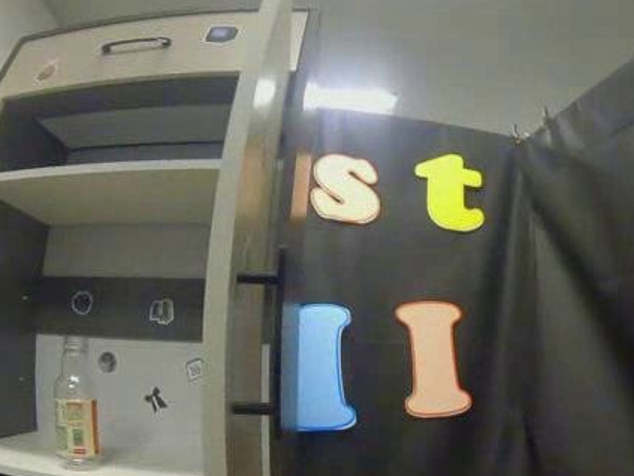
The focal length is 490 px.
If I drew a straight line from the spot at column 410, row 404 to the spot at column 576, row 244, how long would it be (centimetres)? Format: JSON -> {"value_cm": 61.4}
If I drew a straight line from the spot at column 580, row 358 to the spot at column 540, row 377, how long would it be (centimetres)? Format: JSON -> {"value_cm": 13.9}
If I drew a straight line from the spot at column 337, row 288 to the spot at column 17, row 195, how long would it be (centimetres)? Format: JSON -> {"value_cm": 75.8}
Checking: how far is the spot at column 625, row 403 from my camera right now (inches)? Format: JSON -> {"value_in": 30.1}
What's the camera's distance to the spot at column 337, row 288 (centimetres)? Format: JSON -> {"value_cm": 114.9}
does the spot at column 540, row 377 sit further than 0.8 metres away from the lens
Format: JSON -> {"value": true}
